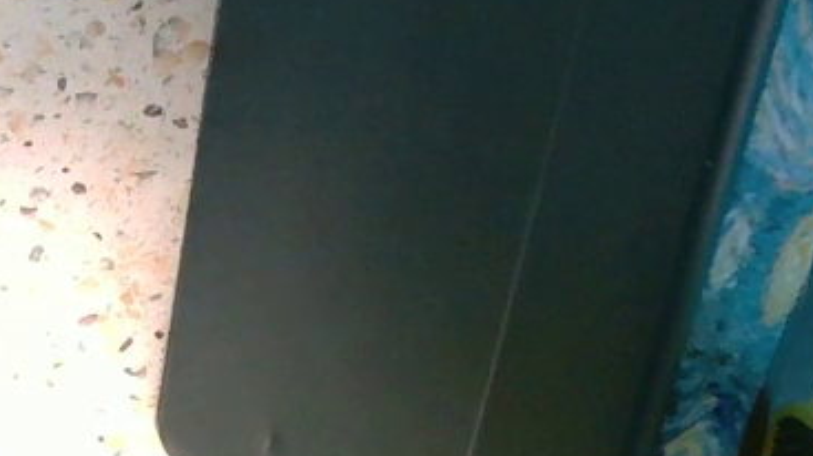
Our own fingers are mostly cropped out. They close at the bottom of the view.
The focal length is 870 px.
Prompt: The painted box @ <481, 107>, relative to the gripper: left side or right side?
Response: Right.

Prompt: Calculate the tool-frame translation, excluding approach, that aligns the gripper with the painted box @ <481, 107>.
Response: 0.011 m right; 0.037 m up.

